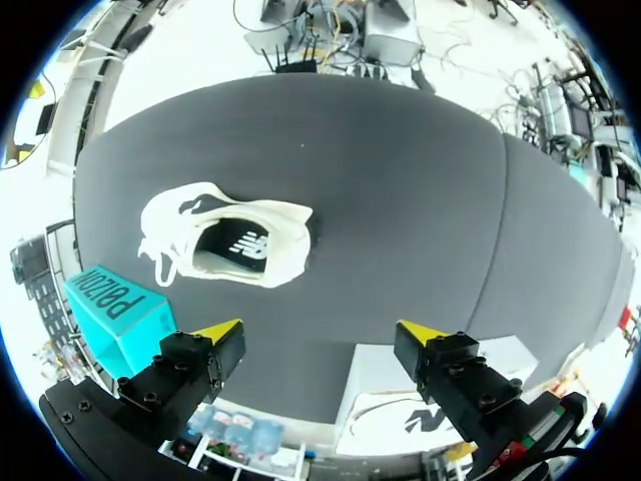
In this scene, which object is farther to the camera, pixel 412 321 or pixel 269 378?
pixel 269 378

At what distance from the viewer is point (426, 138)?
23.0 cm

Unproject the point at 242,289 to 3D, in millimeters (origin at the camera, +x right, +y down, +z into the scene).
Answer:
(-123, 68, 313)

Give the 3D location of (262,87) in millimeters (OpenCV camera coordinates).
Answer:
(-84, -227, 234)

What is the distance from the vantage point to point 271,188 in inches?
10.60

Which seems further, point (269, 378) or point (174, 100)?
point (269, 378)

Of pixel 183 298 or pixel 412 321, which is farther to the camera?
pixel 183 298

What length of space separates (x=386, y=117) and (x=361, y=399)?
1.227ft

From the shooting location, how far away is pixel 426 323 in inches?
11.65

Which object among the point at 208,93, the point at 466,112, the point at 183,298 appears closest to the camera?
the point at 466,112

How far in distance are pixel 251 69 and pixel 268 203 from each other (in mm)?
1102

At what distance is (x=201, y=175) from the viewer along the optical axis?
27.4 cm

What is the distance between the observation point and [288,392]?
0.371 metres

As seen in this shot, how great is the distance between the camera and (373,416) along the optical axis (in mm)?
322

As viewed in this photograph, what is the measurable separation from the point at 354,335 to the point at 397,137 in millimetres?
295

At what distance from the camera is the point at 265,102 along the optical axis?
239 mm

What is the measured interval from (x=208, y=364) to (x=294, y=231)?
0.158 meters

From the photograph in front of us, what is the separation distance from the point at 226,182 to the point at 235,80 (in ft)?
0.555

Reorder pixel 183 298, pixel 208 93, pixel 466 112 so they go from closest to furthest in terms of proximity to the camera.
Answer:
1. pixel 466 112
2. pixel 208 93
3. pixel 183 298

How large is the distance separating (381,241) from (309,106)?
20.4 centimetres

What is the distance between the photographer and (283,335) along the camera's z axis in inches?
12.89

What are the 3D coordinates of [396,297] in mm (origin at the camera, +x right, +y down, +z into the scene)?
(109, 75, 289)

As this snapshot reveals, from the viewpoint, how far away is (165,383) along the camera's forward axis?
4.2cm
